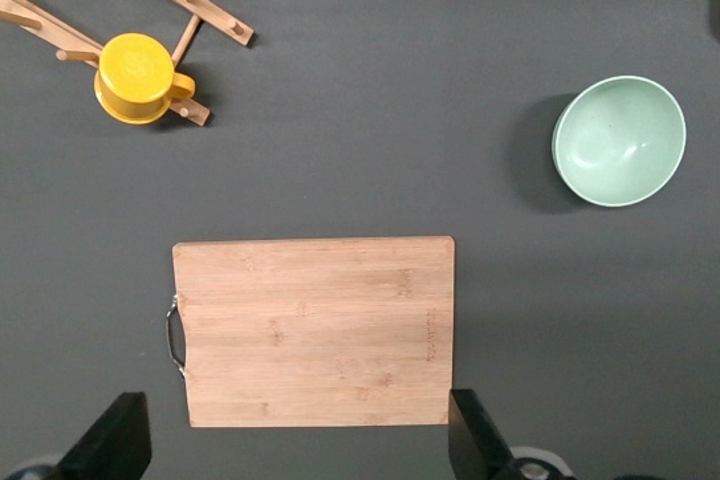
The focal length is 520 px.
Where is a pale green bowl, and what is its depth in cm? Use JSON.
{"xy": [618, 138], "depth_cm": 57.3}
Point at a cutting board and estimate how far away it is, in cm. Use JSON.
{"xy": [312, 333], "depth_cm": 62.3}
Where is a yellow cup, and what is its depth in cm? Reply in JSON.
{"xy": [138, 81], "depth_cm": 48.0}
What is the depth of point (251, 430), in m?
0.662
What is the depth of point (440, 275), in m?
0.602
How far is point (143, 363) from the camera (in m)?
0.648
